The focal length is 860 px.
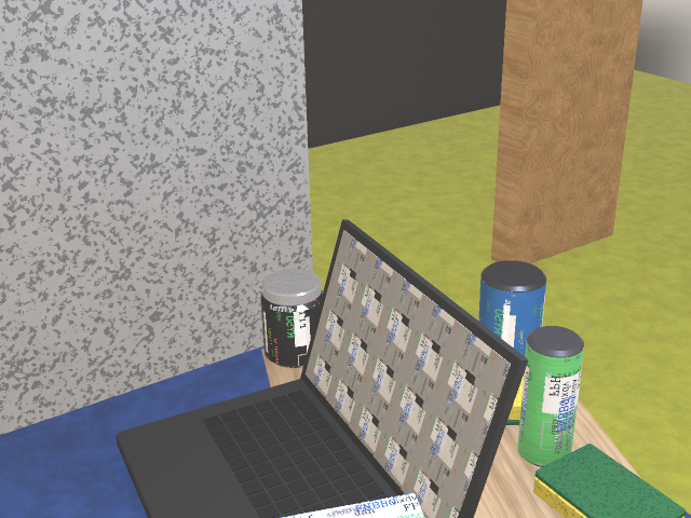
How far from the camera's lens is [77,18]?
1.00 m

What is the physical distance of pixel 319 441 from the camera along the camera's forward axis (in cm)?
85.2

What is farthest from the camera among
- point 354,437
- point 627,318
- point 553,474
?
point 627,318

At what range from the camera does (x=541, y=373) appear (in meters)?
0.78

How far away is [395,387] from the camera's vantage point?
2.600 feet

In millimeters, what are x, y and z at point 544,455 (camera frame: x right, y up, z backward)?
(192, -190, -815)

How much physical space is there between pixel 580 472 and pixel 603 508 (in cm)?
4.9

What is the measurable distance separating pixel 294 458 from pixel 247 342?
48.4 centimetres

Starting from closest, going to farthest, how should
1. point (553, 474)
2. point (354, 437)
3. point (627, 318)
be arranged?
1. point (553, 474)
2. point (354, 437)
3. point (627, 318)

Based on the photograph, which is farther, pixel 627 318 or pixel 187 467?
pixel 627 318

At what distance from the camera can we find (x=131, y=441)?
2.829 feet

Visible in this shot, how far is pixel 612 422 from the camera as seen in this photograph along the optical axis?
2.33 m

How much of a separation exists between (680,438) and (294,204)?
59.39 inches

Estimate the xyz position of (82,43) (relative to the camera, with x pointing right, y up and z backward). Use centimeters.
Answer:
(-30.5, 25.0, -101.1)

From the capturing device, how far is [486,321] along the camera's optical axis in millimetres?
966

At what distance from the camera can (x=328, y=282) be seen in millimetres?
916

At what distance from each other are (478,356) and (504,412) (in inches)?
2.05

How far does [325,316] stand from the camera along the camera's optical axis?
916 mm

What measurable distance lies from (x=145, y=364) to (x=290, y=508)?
1.674ft

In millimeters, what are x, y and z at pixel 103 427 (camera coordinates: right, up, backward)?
(-252, -176, -905)

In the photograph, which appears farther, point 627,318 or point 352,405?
point 627,318

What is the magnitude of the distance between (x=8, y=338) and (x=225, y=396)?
327 millimetres

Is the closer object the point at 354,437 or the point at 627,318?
the point at 354,437
